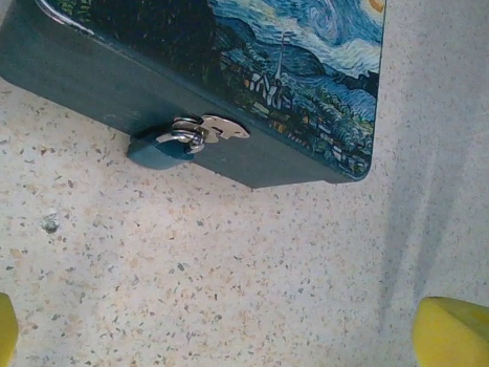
Within 0.04 m, is the end effector aimed at the starry-night lid? Write 1 for yes and 0 for no.
0
How far into the scene is the starry-night lid, counting from the camera?
The starry-night lid has a depth from the camera of 0.170 m.
